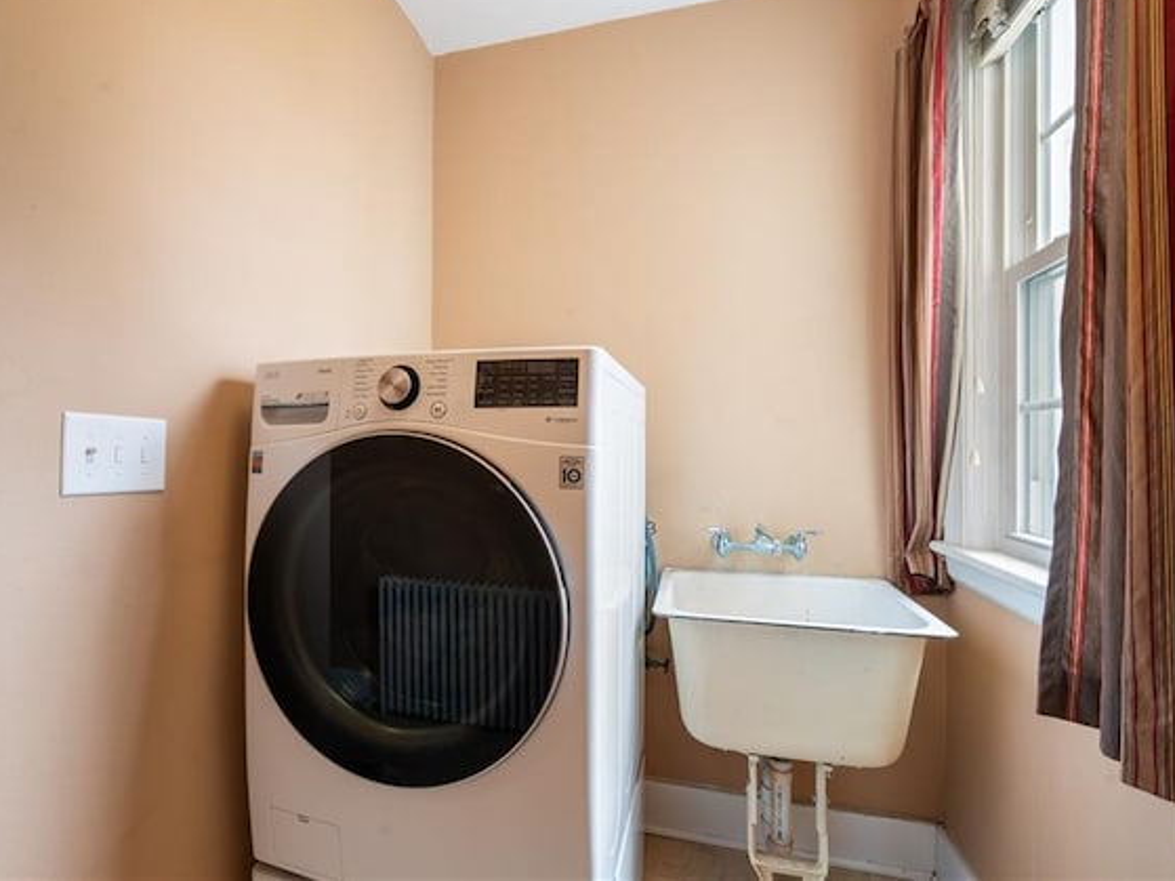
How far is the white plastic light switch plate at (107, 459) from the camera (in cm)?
91.1
